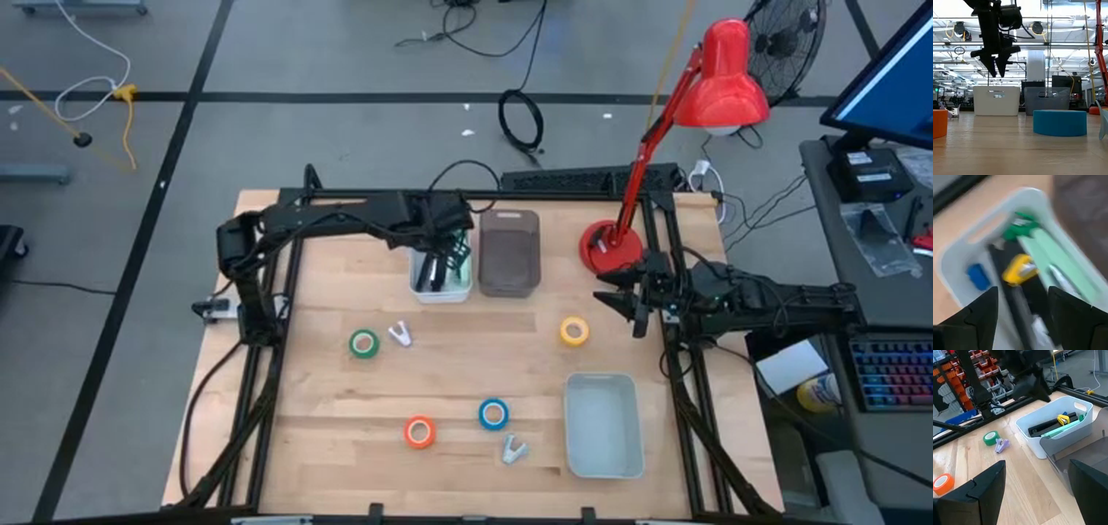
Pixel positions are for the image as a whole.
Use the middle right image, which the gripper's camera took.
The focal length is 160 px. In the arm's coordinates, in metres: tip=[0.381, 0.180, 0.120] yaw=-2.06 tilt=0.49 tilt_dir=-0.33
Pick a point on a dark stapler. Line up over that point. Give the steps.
Dark stapler: pixel (1018, 296)
Where the gripper would land: (1022, 288)
Offset right in the picture ≈ -0.006 m
Offset up in the picture ≈ -0.009 m
Picture right, in the arm's axes = (cos(yaw), sin(yaw)) = (cos(-2.06), sin(-2.06)) = (-0.470, -0.883)
Picture up, in the arm's axes = (-sin(yaw), cos(yaw)) = (0.883, -0.470)
Move = offset right × picture right + offset up × picture up = -0.006 × (-0.470, -0.883) + (-0.009) × (0.883, -0.470) = (-0.005, 0.010) m
Target = tip + move = (0.381, 0.180) + (-0.005, 0.010) = (0.376, 0.190) m
Length of the move = √((-0.005)² + 0.010²) = 0.011 m
Lined up before moving (within 0.02 m)? 0.011 < 0.02, so yes
